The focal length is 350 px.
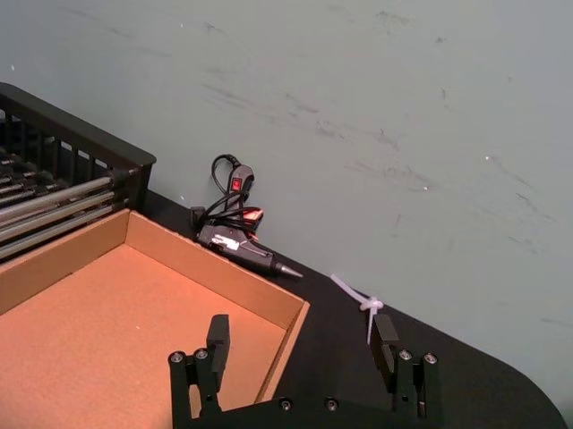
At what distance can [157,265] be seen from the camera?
351 millimetres

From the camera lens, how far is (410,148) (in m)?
0.360

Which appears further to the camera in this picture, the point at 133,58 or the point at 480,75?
the point at 133,58

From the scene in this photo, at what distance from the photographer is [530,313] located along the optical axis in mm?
384

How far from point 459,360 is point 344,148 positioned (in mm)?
268

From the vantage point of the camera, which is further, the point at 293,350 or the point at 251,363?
the point at 293,350

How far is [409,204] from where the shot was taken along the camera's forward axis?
14.94 inches

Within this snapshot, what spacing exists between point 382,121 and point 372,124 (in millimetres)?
11

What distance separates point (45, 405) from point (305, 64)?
0.352 metres

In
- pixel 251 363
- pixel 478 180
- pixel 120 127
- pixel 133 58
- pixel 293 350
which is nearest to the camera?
pixel 251 363

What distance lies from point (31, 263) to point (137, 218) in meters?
0.104

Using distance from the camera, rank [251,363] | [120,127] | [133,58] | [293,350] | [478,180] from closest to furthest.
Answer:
[251,363]
[293,350]
[478,180]
[133,58]
[120,127]

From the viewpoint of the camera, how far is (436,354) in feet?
1.262

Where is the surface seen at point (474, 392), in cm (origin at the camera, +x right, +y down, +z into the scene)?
(18.7, 17.6, 35.4)

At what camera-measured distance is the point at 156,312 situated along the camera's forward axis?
0.988ft

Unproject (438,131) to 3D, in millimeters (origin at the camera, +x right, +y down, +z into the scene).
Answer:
(147, -87, 346)

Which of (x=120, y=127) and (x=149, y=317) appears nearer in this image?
(x=149, y=317)

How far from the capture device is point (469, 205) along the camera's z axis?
36.2cm

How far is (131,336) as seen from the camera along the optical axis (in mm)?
273

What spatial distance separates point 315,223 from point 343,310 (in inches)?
4.11

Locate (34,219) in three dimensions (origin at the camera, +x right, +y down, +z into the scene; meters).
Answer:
(-0.185, 0.000, 0.254)

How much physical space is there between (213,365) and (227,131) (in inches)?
12.28

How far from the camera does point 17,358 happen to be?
0.753ft
